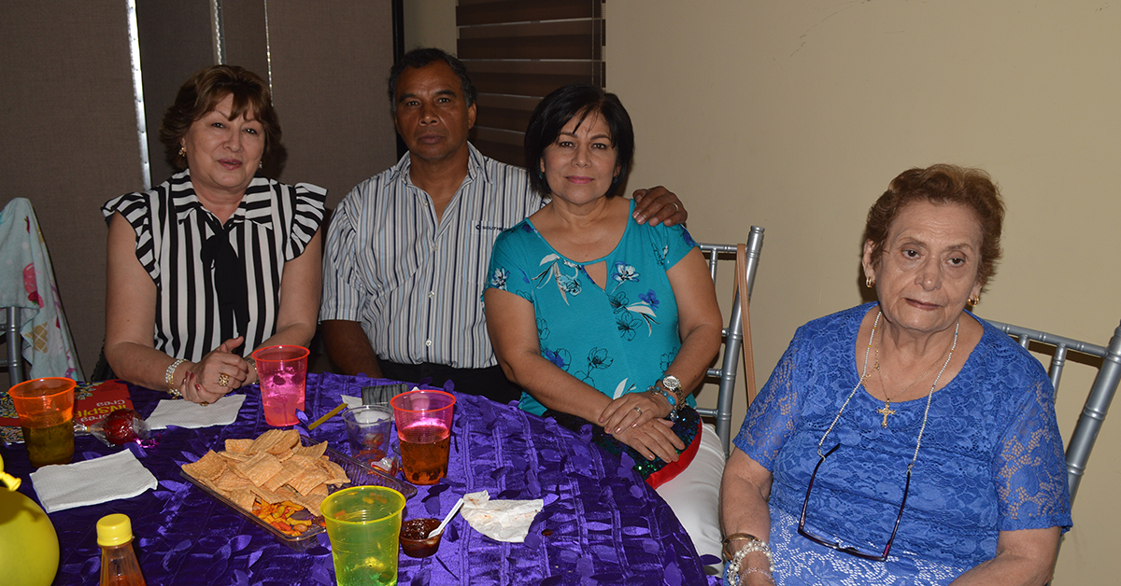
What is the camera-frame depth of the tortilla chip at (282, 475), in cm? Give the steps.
Opposite edges: (261, 487), (296, 463)
True size parallel to the image plane ≈ 7.0 cm
Size in pixels = √((296 - 261)² + (487 - 463)²) = 42 px
Focal length ≈ 760 px
Distance from the camera = focal length · true size / size in pixels = 760 · 7.0 / 42 = 126.7 cm
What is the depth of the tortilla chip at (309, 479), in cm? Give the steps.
Opposite edges: (295, 489), (322, 470)
True size parallel to the image plane ≈ 5.4 cm
Size in pixels = √((322 - 295)² + (489 - 470)²) = 33 px
Distance from the camera = focal length · true size / size in pixels = 760 · 5.4 / 33 = 124.4 cm
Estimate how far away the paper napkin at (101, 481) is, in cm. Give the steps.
Opposite edges: (36, 493), (148, 470)
True size parallel to the image plane ≈ 19.6 cm
Size in pixels = √((148 - 36)² + (493 - 470)²) = 114 px
Distance from the camera = focal length · true size / size in pixels = 760 · 19.6 / 114 = 130.7 cm
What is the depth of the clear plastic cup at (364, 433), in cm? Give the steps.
Opposite edges: (367, 405), (367, 462)
True size parallel to the image plane ≈ 10.6 cm
Size in pixels = 462 - 405 = 57 px
Distance from the camera = focal length · true size / size in pixels = 760 · 10.6 / 57 = 141.3 cm
